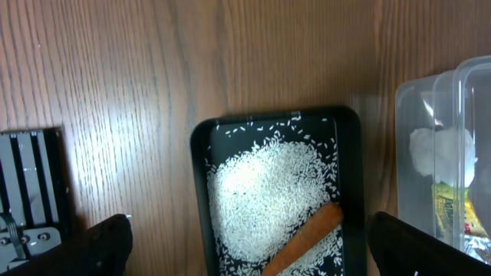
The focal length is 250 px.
How far ahead along the tool axis is the carrot near (326, 218) from the TCP? Use cm. 15.5
How far ahead of the fingertips is the black tray near (333, 122), measured along the gripper's pointing direction? Use cm. 21.8
teleop check: sideways distance from claw to the black tray near (333, 122)? Use cm. Use signs: + is right. 10.7
Tell me the sideways distance I'd have to cover to line up with the carrot near (326, 218). Use cm. Count right as positive. 9.5
